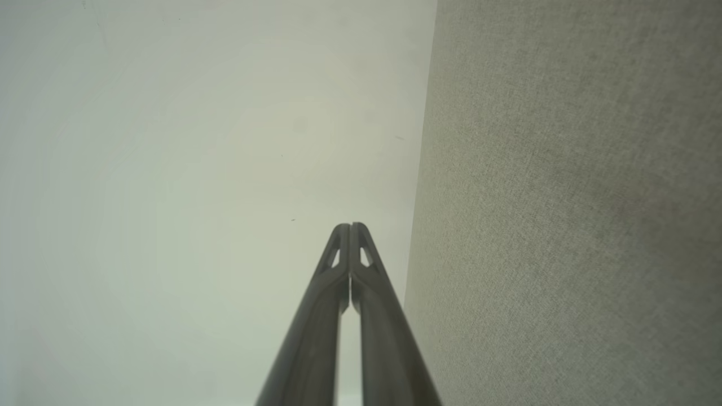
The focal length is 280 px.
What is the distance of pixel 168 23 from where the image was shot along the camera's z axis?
352 mm

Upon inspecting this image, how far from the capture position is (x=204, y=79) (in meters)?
0.38

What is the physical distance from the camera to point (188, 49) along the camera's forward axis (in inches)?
14.41

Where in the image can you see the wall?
(197, 169)
